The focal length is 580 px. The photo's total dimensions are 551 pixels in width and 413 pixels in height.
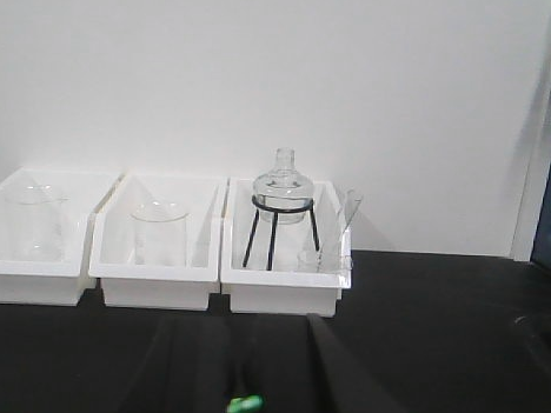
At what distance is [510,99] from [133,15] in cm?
54.4

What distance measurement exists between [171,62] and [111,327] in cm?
38.0

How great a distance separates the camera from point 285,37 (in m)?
0.81

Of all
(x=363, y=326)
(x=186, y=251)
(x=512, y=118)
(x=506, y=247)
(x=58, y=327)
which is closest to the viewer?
(x=58, y=327)

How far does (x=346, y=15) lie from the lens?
2.643 feet

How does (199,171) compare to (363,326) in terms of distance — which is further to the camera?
(199,171)

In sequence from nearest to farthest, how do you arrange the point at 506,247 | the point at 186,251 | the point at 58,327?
1. the point at 58,327
2. the point at 186,251
3. the point at 506,247

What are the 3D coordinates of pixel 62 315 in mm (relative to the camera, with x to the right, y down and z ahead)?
(-254, 131, 684)

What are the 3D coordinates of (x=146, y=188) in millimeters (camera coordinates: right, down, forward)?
(-193, -26, 858)

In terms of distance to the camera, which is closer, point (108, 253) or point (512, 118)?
point (108, 253)

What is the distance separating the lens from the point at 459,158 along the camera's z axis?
0.88 metres

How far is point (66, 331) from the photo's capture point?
656 millimetres

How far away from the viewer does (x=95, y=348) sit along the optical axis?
0.63 m

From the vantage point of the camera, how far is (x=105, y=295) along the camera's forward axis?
0.70 metres

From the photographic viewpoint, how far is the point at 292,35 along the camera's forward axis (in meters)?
0.81

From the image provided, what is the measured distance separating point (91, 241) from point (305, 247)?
10.95 inches

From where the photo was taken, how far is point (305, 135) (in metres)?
0.86

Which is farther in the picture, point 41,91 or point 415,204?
point 415,204

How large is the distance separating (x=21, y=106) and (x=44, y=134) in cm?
5.0

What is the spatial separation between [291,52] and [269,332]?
2.468 ft

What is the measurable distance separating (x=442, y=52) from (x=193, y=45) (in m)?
0.35

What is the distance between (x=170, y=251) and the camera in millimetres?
745

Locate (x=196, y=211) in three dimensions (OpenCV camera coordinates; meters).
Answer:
(-0.120, 0.007, 0.869)
